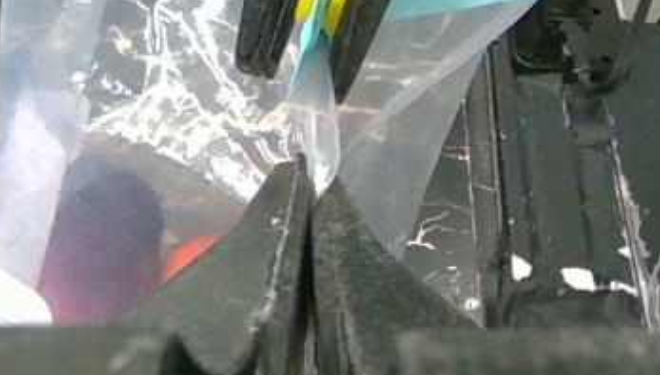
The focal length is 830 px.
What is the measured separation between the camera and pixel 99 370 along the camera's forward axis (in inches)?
1.45

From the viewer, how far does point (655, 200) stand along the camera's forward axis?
0.435 metres

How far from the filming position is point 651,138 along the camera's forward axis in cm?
45.7

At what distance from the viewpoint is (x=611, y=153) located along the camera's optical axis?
0.453 meters

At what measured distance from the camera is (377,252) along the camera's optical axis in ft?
0.345

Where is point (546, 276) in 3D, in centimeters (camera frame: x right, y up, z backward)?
(10.6, -4.3, -41.2)

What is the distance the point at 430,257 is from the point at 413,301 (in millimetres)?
324

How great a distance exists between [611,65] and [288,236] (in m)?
0.406

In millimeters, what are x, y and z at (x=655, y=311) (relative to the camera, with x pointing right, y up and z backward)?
(155, -58, -401)

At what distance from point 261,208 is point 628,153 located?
371 millimetres

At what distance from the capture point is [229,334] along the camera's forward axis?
8.1cm

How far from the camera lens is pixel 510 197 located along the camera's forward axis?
435 mm

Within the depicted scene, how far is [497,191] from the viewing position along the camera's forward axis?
1.434 feet

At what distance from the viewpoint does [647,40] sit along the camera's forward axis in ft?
1.635

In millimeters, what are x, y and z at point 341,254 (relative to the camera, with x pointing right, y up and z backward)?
(1, -8, -106)

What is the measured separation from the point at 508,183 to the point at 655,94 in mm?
114

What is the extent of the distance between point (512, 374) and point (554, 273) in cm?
39.5
